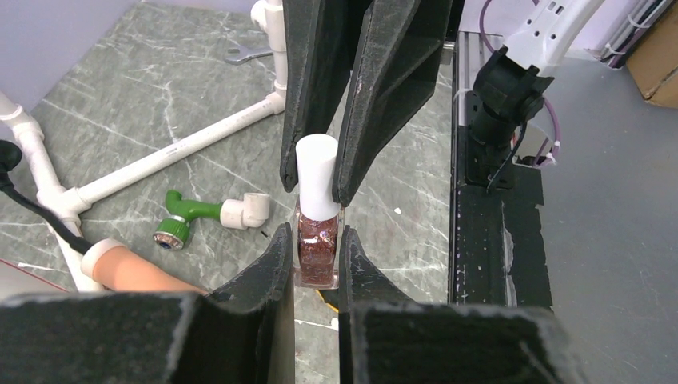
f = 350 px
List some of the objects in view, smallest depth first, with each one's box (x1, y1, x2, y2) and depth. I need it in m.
1. orange cylindrical handle: [92, 246, 207, 294], 0.379 m
2. green faucet: [153, 190, 270, 250], 0.426 m
3. white pipe frame: [0, 0, 287, 292], 0.515 m
4. metal wrench: [225, 44, 273, 66], 0.668 m

